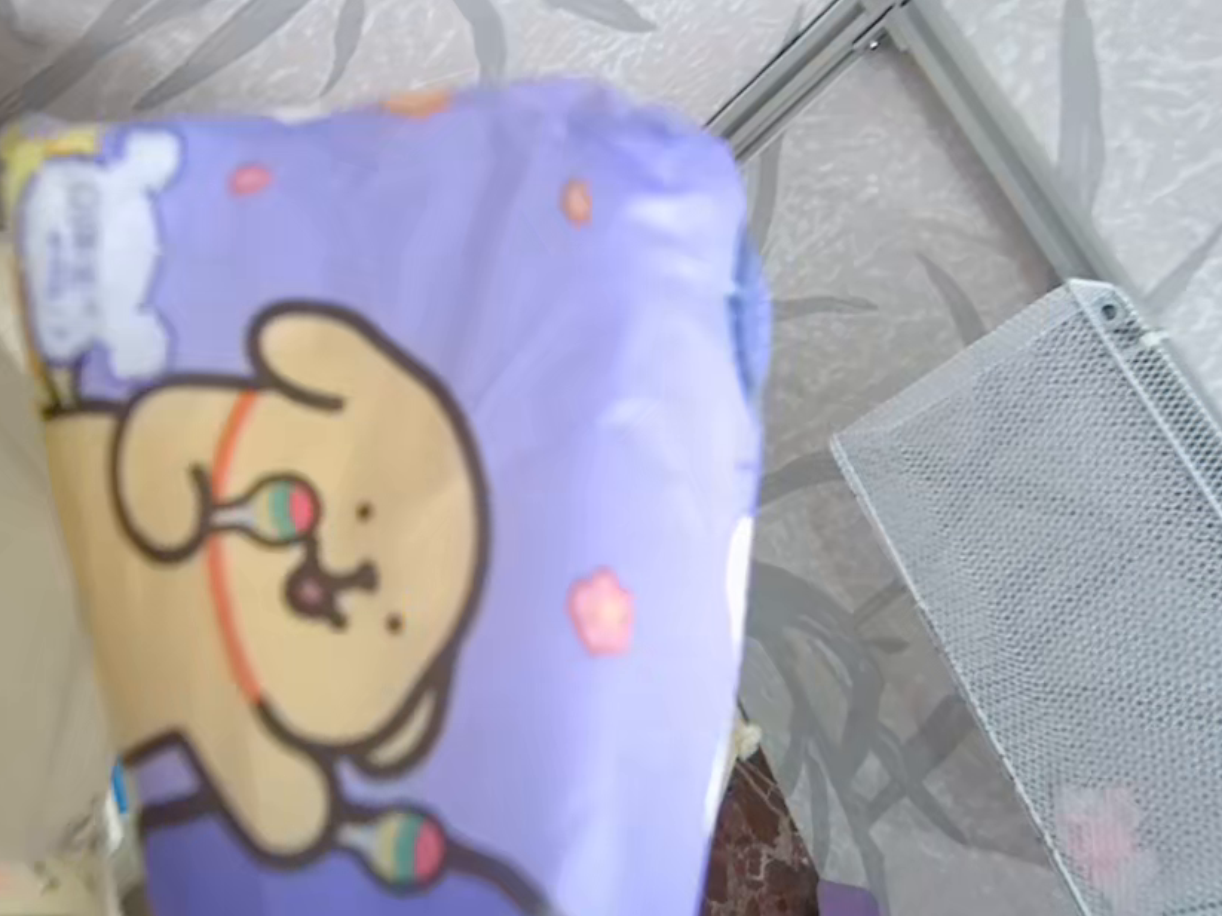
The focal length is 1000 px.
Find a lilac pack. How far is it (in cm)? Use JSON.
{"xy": [400, 337], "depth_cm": 6.0}
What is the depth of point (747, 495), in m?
0.063
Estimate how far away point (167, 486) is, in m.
0.058
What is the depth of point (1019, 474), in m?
0.684
